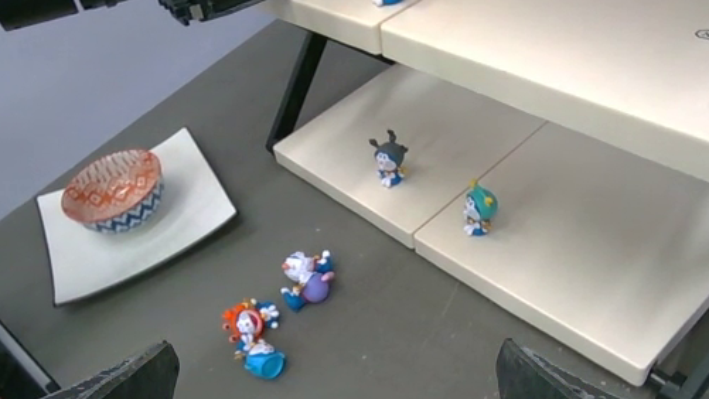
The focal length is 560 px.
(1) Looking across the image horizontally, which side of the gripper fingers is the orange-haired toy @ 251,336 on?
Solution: left
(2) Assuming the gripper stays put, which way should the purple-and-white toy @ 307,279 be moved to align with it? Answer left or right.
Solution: right
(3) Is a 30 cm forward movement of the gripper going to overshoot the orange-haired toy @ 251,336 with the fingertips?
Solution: yes
